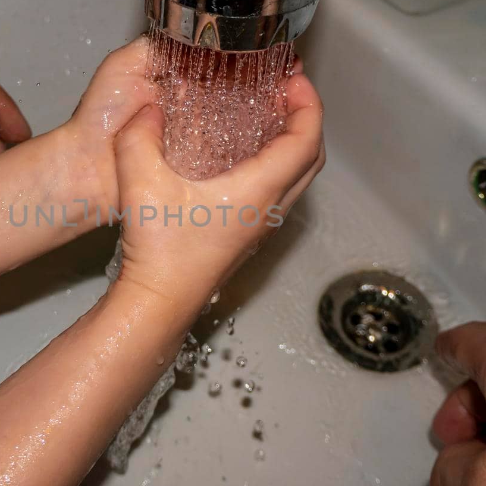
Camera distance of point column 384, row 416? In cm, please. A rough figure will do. 55
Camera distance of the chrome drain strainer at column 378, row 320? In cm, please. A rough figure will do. 58
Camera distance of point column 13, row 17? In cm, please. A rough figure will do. 59
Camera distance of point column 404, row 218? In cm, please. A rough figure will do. 59
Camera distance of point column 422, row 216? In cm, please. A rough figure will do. 58
